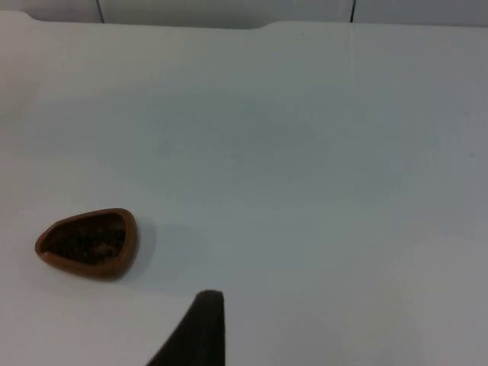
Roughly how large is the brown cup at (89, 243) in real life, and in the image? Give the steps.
True span ≈ 9.7 cm
Opposite edges: (36, 243), (136, 243)
Apparent span = 136 - 36 = 100 px
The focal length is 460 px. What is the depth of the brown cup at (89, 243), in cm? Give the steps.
Distance = focal length × true span / apparent span = 460 × 9.7 / 100 = 44.6 cm
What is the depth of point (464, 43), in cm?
68.4
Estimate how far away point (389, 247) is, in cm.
45.6
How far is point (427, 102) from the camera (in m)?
0.597
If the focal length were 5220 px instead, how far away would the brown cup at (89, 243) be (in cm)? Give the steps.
Distance = focal length × true span / apparent span = 5220 × 9.7 / 100 = 506.3 cm
